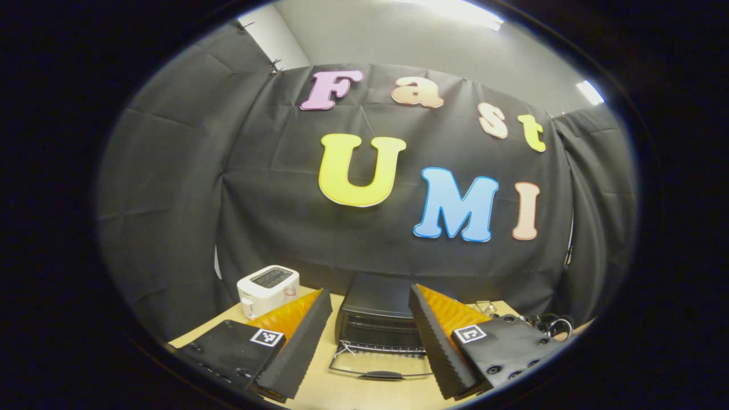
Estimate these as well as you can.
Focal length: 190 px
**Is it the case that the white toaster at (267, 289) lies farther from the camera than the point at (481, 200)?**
No.

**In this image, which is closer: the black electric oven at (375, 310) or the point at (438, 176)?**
The black electric oven at (375, 310).

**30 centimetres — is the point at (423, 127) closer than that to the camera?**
No.

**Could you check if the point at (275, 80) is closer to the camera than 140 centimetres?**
Yes.

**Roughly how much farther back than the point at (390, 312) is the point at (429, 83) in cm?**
33.9 centimetres.

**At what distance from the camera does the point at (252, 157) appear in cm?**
72.8 centimetres.

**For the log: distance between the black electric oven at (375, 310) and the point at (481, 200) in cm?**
63.6 centimetres.

